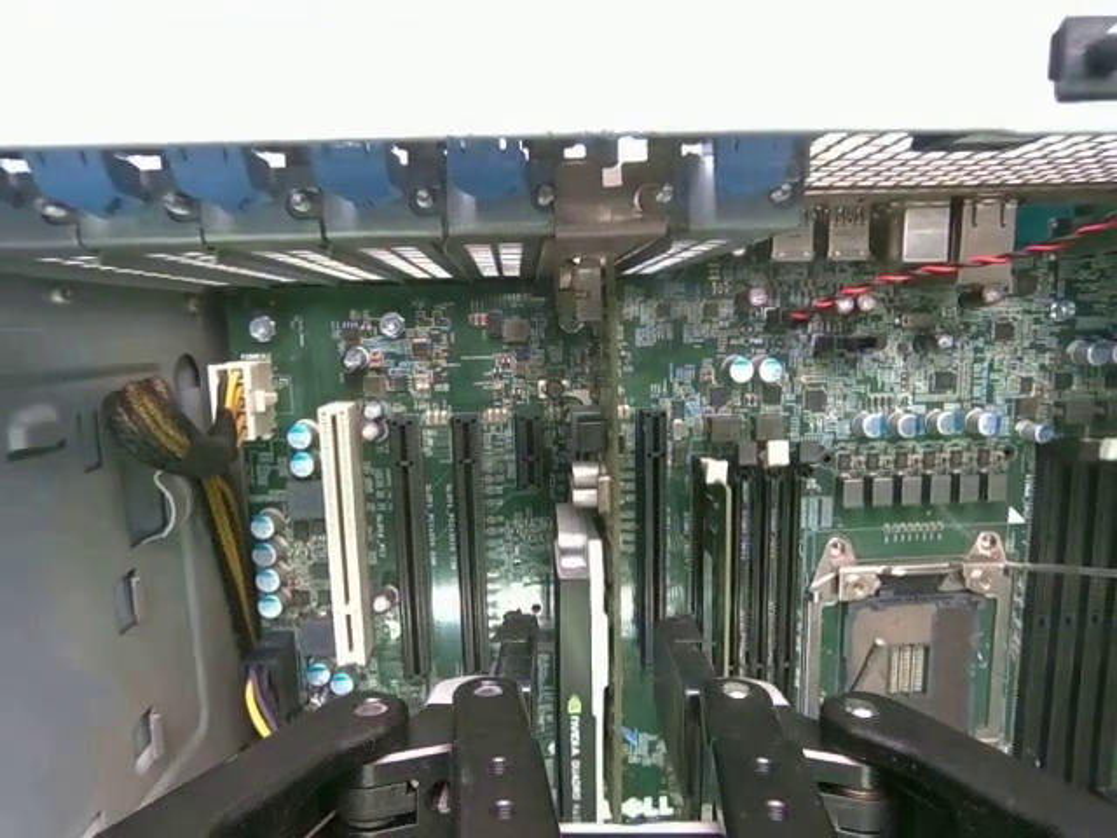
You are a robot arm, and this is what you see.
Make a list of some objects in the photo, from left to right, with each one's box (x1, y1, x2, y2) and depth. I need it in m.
- black cable bundle: [103, 372, 258, 655]; 0.158 m
- green motherboard: [230, 250, 1117, 819]; 0.241 m

